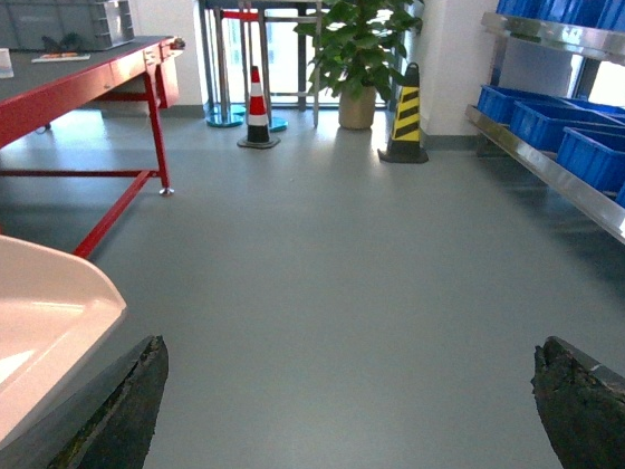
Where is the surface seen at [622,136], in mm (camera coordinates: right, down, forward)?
(1452, -458, 2111)

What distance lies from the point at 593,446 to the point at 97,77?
1.981 meters

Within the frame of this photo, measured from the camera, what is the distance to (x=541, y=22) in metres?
2.319

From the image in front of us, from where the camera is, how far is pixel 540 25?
232.2 centimetres

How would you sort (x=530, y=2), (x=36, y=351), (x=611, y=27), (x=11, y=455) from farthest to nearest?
(x=530, y=2), (x=611, y=27), (x=36, y=351), (x=11, y=455)

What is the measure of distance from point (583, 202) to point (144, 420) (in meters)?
2.170

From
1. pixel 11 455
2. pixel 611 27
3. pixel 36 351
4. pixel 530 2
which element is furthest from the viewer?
pixel 530 2

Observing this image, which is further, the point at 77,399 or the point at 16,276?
the point at 16,276

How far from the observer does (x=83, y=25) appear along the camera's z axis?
2043 mm

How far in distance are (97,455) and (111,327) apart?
8.03 inches

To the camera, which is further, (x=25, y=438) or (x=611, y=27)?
(x=611, y=27)

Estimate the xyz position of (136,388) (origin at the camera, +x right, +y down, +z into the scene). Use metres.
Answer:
(-0.033, 0.029, 0.082)

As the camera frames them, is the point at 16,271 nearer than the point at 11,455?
No

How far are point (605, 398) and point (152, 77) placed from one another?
2.577 meters

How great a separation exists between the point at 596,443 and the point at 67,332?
0.836 ft

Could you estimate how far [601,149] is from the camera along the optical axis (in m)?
1.867

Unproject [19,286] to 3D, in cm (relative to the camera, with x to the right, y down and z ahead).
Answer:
(-17.7, 3.1, 26.4)

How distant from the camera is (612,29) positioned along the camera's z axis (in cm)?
184.8

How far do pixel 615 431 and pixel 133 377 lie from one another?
0.277 ft

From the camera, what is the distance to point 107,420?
0.239 feet

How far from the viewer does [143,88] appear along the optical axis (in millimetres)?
2374

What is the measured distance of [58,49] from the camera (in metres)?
2.010

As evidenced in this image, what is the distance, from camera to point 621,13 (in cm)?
180.8
